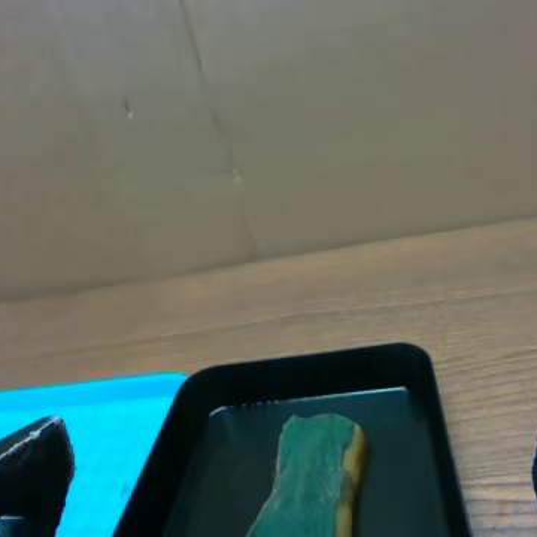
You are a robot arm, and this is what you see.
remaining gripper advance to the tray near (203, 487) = 16.0 cm.
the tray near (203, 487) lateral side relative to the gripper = Left.
